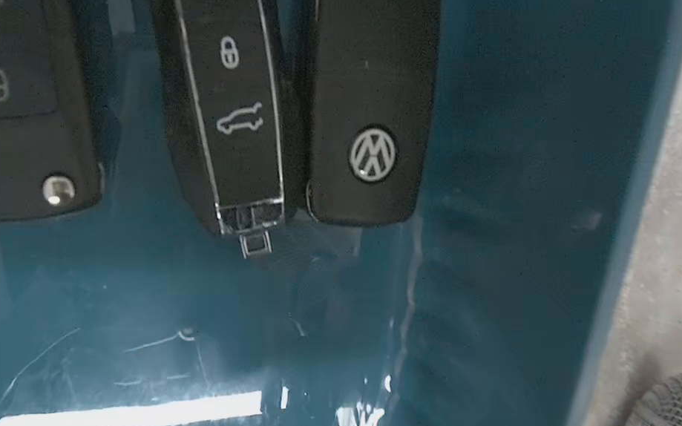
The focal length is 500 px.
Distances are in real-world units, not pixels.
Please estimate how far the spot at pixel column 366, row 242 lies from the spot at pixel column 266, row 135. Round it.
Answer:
Approximately 5 centimetres
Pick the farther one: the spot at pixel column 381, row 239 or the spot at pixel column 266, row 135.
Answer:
The spot at pixel column 381, row 239
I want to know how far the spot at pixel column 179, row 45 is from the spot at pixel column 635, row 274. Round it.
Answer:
Approximately 17 centimetres
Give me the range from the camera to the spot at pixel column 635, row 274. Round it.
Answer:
Approximately 19 centimetres
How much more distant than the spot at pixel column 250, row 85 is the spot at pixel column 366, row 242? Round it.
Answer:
Approximately 3 centimetres
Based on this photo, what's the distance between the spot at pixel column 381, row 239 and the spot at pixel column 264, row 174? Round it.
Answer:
Approximately 4 centimetres
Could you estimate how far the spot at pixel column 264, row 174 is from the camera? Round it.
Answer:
Approximately 12 centimetres
